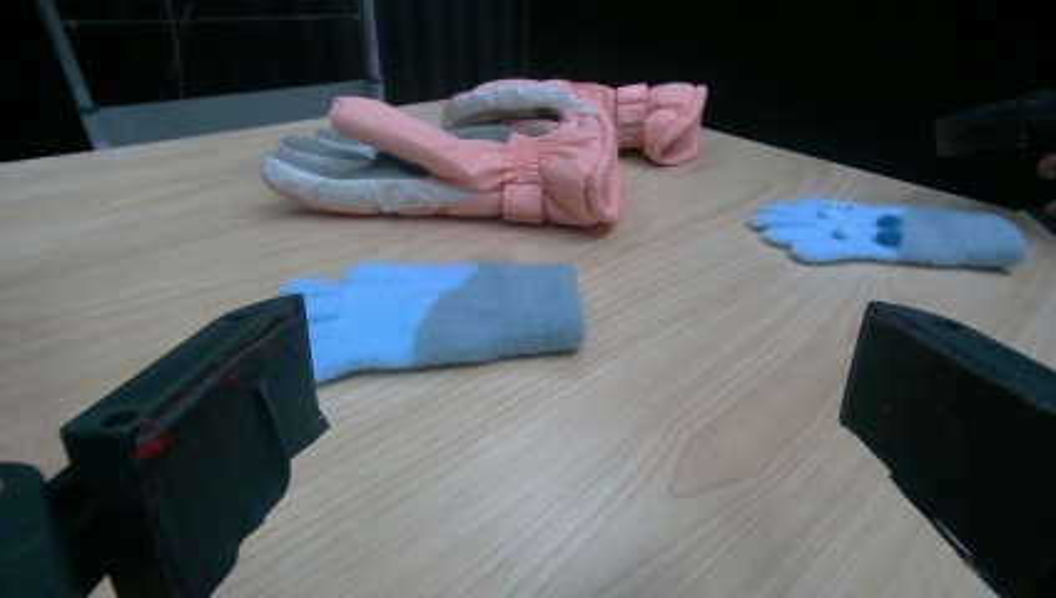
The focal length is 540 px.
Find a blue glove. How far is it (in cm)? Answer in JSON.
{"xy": [830, 230], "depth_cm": 31.0}
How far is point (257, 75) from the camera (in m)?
1.541
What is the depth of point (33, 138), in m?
1.313
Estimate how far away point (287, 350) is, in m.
0.083
